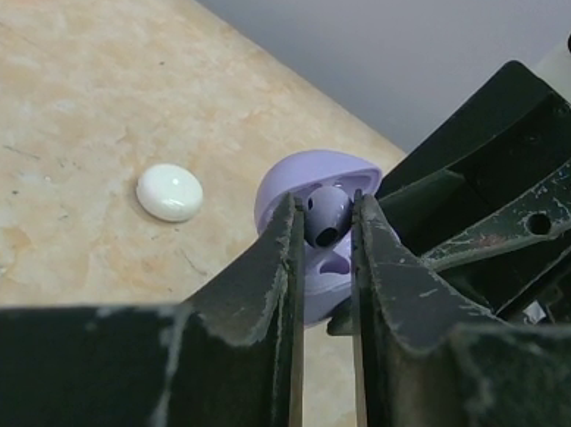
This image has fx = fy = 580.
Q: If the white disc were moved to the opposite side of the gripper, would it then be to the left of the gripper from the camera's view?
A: no
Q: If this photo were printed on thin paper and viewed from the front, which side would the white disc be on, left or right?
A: left
